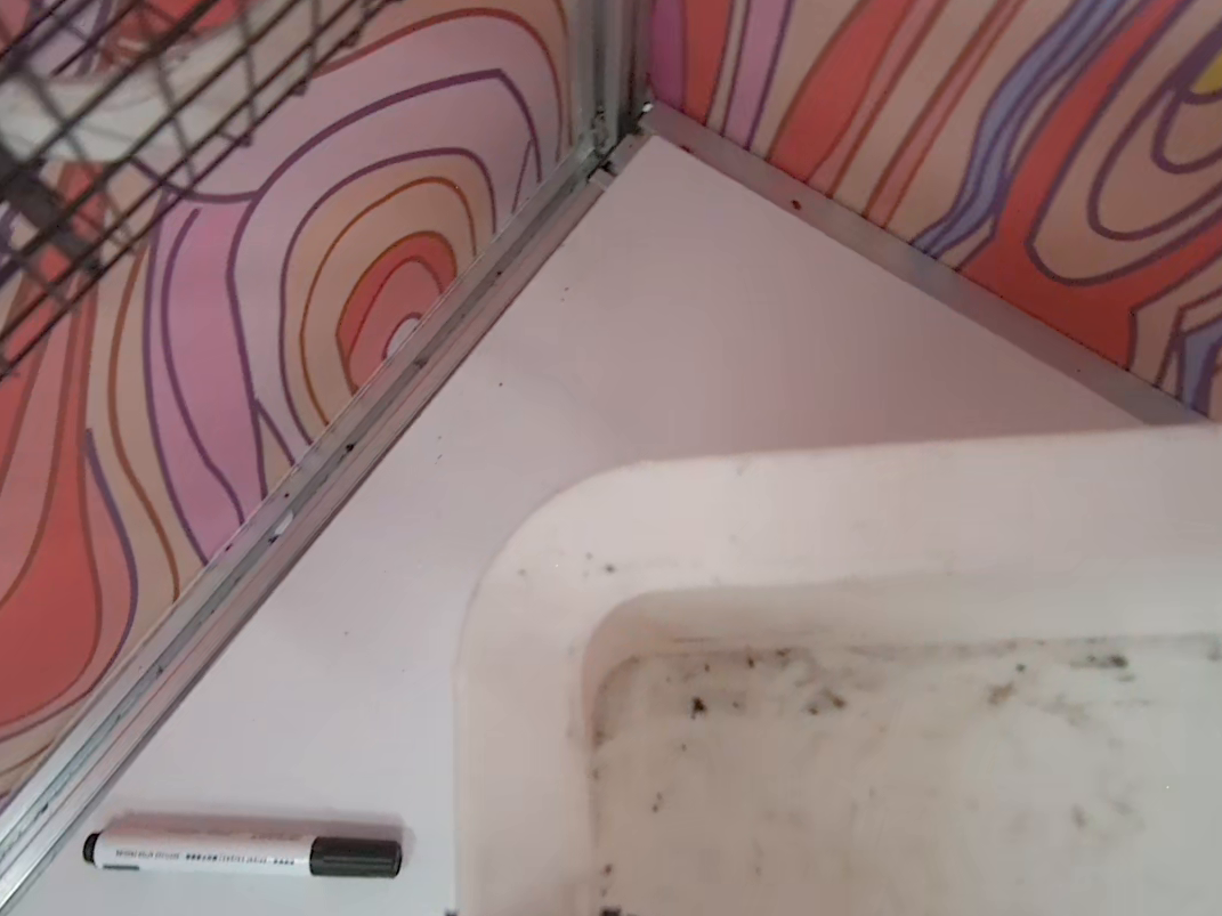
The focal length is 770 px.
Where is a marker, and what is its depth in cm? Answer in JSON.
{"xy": [244, 859], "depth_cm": 33.6}
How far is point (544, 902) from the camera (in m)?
0.077
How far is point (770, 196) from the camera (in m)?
0.446
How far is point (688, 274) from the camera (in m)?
0.419
